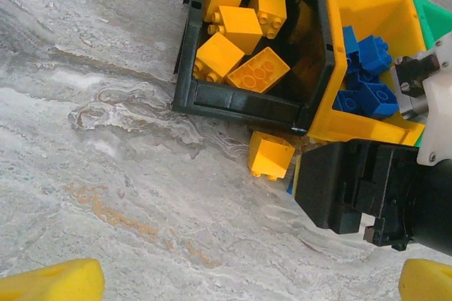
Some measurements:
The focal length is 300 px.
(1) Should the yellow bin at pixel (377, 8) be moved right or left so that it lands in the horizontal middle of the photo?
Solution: left
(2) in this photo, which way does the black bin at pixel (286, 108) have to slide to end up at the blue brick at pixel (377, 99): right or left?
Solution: right
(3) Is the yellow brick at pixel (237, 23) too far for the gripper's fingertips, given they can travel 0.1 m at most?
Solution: Yes.
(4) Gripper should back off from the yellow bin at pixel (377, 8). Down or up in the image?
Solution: down
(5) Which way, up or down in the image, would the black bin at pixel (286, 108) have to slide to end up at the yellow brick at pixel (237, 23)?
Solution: up
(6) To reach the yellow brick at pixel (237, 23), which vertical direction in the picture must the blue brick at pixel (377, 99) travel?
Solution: up
